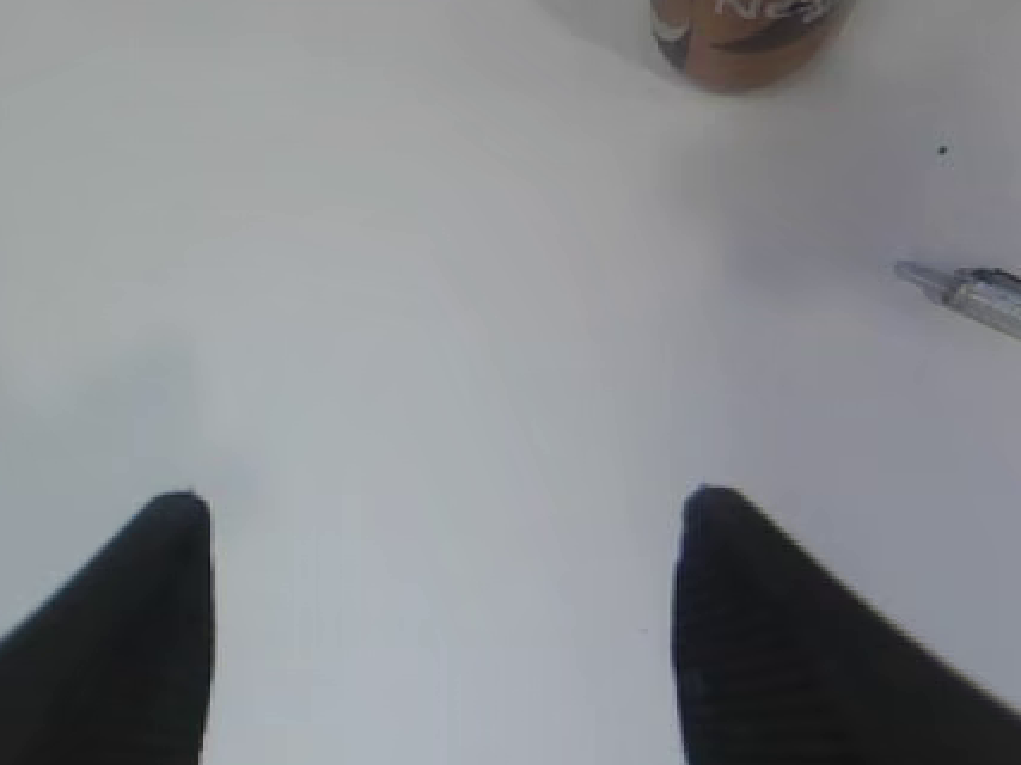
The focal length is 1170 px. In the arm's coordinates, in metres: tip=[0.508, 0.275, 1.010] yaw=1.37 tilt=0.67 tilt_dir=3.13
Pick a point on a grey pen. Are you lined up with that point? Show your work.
Grey pen: pixel (995, 297)
Where the gripper would land, going straight down: (549, 599)
Error right in the picture ≈ 0.128 m
Error up in the picture ≈ 0.084 m
Picture right, in the arm's axes = (cos(yaw), sin(yaw)) = (cos(1.37), sin(1.37)) = (0.199, 0.980)
Picture up, in the arm's axes = (-sin(yaw), cos(yaw)) = (-0.980, 0.199)
Move = error right × picture right + error up × picture up = 0.128 × (0.199, 0.980) + 0.084 × (-0.980, 0.199) = (-0.057, 0.142) m
New position = tip + move = (0.508, 0.275) + (-0.057, 0.142) = (0.451, 0.417) m
Length of the move = √((-0.057)² + 0.142²) = 0.153 m
Lined up (within 0.02 m)? 0.153 ≥ 0.02, so no
